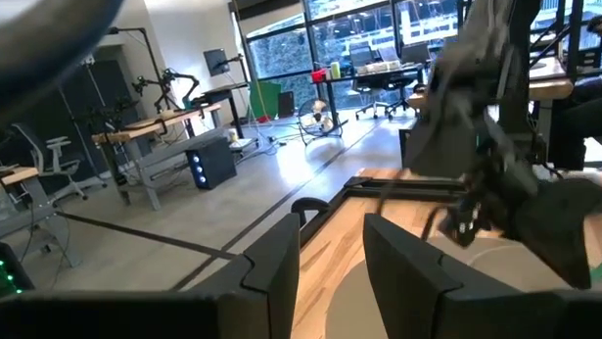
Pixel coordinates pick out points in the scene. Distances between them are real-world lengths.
Straight-line distance, pixel [108, 97] to pixel [342, 180]? Roughly is fine. about 10 ft
Could you estimate how far pixel [328, 140] is from the camera? Roughly is fine. about 15 ft
Is pixel [11, 281] nearer than 4.3 ft to the camera or not? Answer yes or no. no
What depth would a depth sensor at the camera report for pixel [317, 107]? Roughly is fine. about 16 ft
What depth would a depth sensor at the camera report for pixel [572, 132]? Roughly is fine. about 6 ft
